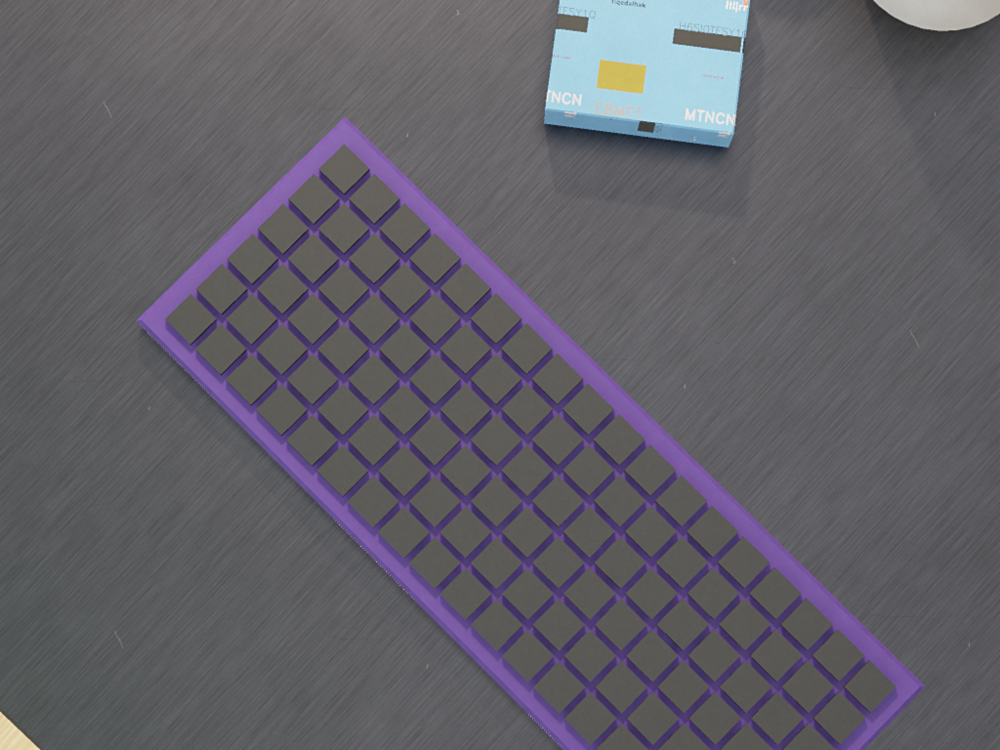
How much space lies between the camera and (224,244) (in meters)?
1.126

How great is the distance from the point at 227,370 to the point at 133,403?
47mm

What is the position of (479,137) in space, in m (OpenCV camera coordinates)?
(-0.009, -0.107, 1.146)

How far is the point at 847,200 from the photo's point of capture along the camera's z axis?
1143 millimetres

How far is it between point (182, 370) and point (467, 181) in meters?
0.153

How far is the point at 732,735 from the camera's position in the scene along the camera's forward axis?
109.8 cm

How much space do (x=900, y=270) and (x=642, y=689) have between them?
222 mm

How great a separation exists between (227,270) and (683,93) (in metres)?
0.216

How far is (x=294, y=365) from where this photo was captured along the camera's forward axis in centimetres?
111.9

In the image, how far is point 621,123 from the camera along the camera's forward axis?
44.36 inches

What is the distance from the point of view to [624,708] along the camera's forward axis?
3.598 ft

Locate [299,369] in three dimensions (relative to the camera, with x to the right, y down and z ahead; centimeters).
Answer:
(-8.8, -0.2, 111.6)

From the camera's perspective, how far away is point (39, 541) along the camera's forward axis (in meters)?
1.123

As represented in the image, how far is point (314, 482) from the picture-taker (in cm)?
111.2

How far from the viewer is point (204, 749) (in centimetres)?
111.1

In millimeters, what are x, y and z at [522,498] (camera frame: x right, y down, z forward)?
(10, 54, 1111)

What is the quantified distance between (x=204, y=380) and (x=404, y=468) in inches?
3.80

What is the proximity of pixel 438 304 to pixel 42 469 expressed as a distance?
0.625ft
